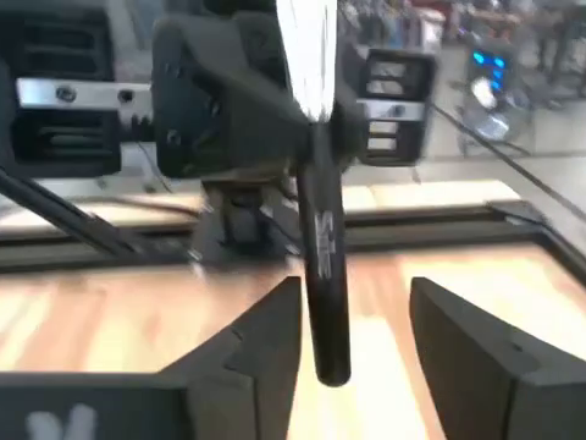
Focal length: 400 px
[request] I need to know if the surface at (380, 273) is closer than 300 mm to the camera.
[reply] No.
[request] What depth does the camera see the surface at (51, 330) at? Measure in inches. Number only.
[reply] 14.9
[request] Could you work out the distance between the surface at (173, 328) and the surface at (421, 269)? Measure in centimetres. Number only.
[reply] 26.7
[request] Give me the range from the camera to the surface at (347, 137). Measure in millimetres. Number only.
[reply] 99
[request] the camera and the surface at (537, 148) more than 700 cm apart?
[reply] No.
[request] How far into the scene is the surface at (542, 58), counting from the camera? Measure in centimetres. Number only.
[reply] 367.6
